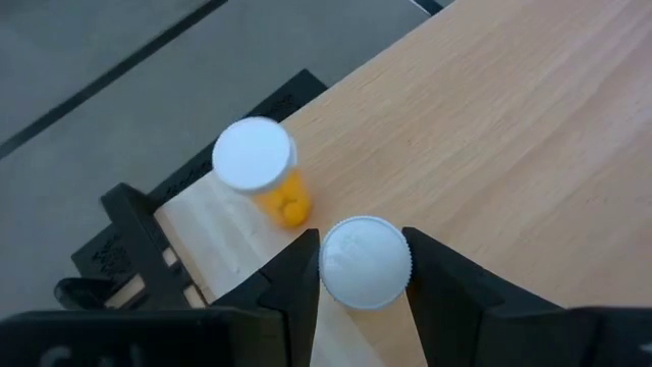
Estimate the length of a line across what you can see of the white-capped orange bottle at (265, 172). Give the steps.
Real size ≈ 2.2 cm
Endpoints: (248, 196), (292, 139)
Size in pixels = √((292 − 248)² + (196 − 139)²) = 72 px
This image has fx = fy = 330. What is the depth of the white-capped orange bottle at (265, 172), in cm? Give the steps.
Depth = focal length × real size ÷ size in pixels = 330 × 2.2 ÷ 72 = 10.1 cm
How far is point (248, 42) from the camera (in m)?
1.480
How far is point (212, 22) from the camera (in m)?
1.549
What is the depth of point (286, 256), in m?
0.084
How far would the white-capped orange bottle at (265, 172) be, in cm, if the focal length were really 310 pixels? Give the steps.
Depth = focal length × real size ÷ size in pixels = 310 × 2.2 ÷ 72 = 9.5 cm
